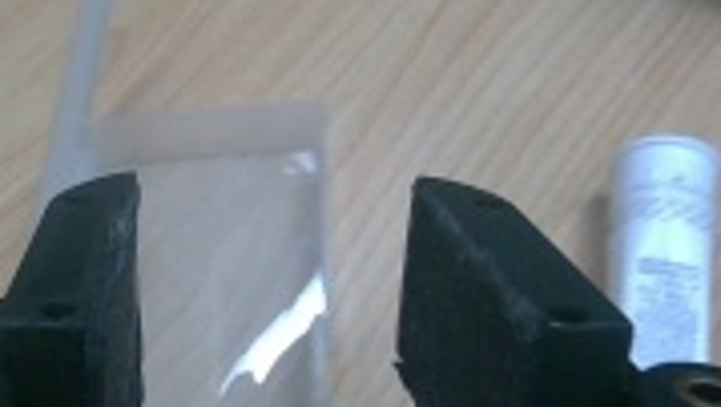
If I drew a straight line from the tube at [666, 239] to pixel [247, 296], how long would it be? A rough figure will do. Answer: Somewhere around 0.10 metres.
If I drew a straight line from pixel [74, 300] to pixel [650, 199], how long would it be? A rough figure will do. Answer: Somewhere around 0.18 metres.
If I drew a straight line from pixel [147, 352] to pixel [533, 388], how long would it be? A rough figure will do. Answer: Somewhere around 0.17 metres.
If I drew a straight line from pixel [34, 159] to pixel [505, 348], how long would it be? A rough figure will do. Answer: Somewhere around 0.23 metres.
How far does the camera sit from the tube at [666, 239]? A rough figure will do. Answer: Its depth is about 0.22 metres.
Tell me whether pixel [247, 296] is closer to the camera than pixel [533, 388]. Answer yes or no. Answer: no
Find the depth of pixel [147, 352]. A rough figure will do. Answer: The camera is 0.23 metres from pixel [147, 352].
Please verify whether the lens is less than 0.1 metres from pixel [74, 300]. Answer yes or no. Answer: yes
